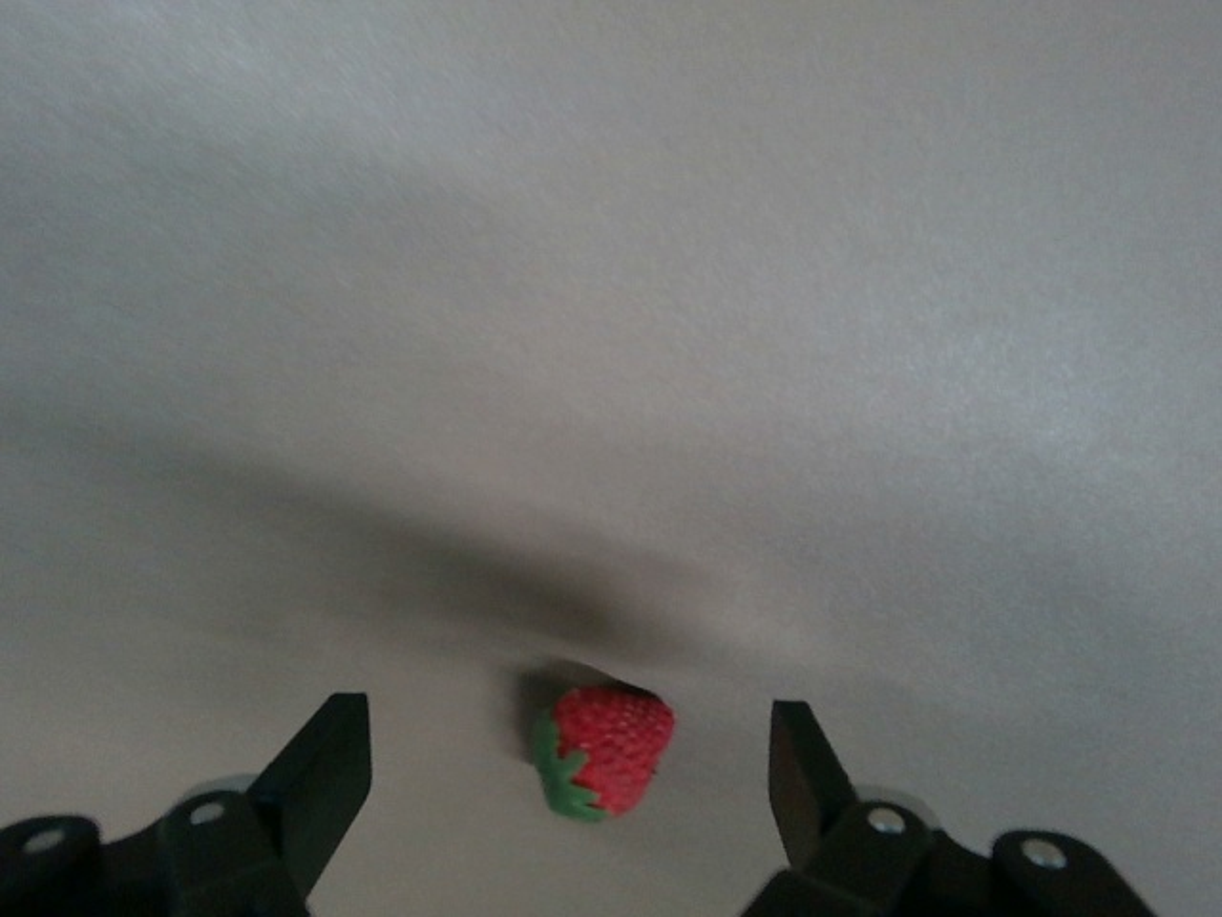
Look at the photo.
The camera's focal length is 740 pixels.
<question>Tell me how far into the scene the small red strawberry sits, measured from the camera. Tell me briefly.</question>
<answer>About 0.173 meters.</answer>
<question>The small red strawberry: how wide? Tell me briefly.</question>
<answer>roughly 0.030 meters</answer>
